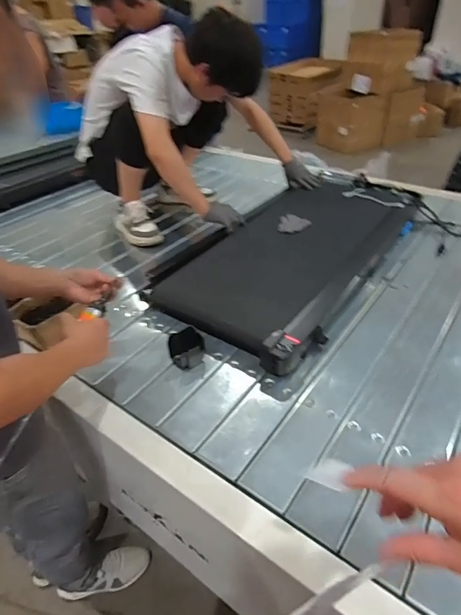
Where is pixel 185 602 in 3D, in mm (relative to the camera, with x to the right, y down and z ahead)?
(-142, 935, 1232)

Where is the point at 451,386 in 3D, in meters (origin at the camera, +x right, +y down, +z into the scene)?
(0.489, 0.174, 0.844)

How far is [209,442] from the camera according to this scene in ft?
2.541

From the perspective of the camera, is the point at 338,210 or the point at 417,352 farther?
the point at 338,210

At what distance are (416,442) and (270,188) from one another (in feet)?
4.700

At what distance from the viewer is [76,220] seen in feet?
5.649

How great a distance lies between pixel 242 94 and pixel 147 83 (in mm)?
339

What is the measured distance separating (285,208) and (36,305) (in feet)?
2.897

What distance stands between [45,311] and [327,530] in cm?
87.1

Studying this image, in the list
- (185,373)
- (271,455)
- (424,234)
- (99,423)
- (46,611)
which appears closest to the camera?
(271,455)

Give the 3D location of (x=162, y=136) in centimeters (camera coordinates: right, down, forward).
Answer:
(-20.5, -52.0, 122.1)

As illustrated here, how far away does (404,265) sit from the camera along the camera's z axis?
1.264m

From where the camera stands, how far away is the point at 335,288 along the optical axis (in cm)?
113.2

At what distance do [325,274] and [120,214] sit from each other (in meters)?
0.803

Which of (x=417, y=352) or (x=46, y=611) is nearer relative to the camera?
(x=417, y=352)

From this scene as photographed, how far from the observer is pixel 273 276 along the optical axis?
1.217 m

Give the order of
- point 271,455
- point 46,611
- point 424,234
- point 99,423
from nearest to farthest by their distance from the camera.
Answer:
point 271,455
point 99,423
point 46,611
point 424,234

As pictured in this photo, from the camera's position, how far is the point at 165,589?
1245 mm

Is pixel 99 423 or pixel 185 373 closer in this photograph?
pixel 99 423

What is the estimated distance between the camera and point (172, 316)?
1.117 m

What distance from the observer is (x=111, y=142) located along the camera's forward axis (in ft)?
4.687

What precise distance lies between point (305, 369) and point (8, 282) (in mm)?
689

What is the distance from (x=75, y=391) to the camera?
0.884m
